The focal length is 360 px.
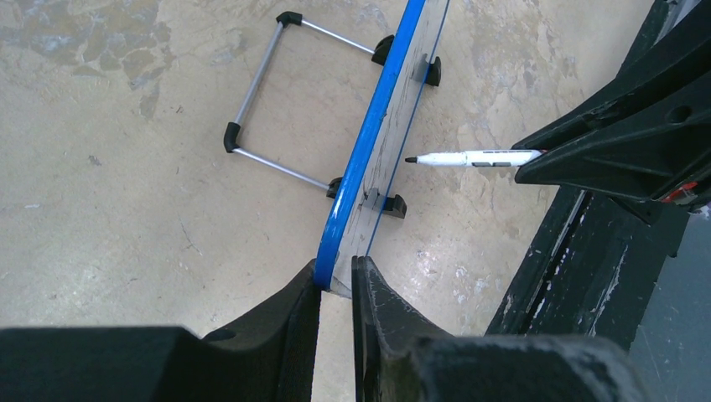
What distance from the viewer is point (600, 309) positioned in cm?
37.5

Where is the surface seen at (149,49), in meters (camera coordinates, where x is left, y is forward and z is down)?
(0.187, 0.315, -0.137)

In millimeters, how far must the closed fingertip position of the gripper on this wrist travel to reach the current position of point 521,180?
131

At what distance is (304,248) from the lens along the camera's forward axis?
31.7 centimetres

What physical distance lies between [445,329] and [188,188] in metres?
0.262

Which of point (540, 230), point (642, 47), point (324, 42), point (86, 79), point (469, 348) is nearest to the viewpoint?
point (469, 348)

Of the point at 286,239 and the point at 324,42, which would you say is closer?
the point at 286,239

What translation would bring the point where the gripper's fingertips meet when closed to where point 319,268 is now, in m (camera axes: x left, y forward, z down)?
(0.005, -0.037, -0.005)

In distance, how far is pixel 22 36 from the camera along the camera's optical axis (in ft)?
0.959

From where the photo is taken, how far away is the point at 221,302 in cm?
29.2

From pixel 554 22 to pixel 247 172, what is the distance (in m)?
0.415

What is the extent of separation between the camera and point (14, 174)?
273mm

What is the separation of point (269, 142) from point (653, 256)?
43.6 cm

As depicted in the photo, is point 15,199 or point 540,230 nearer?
point 15,199

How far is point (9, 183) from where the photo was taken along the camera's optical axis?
271mm

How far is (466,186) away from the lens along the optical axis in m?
0.369

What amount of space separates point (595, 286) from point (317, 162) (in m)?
0.320

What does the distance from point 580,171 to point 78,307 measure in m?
0.358

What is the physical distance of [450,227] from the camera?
356mm

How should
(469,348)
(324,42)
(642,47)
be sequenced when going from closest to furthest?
(469,348) < (324,42) < (642,47)

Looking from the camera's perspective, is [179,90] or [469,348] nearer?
[469,348]

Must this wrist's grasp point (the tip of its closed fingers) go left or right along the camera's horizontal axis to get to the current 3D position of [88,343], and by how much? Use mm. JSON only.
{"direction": "left", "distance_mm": 17}

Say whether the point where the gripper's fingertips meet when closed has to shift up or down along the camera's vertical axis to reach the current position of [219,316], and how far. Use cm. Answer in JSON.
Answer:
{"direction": "down", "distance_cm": 6.7}

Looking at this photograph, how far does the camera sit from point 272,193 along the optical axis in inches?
12.54

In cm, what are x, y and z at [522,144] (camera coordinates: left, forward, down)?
(-9.8, 21.8, -3.6)

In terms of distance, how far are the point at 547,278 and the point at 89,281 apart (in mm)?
415

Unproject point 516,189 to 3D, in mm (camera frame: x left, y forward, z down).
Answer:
(-166, 384, -16)
